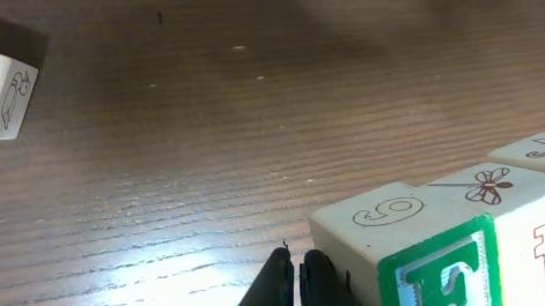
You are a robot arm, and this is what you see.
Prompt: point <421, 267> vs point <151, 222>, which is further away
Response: point <151, 222>

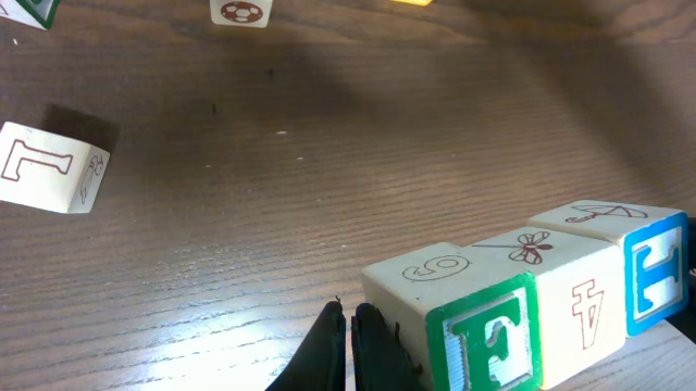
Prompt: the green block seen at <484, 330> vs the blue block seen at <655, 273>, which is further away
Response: blue block

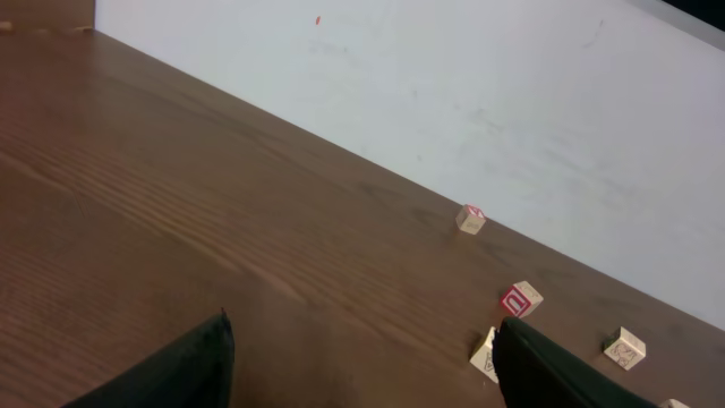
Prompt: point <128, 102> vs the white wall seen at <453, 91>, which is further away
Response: white wall seen at <453, 91>

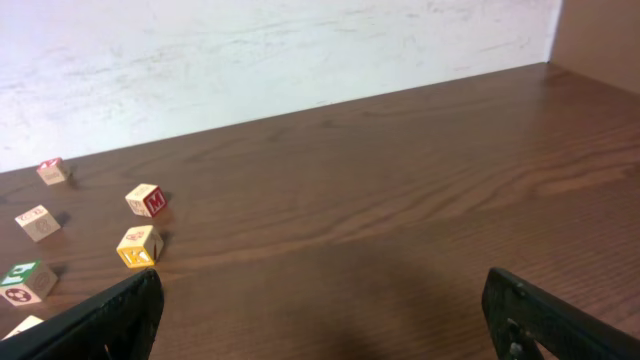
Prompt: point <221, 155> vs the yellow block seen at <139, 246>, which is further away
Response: point <221, 155>

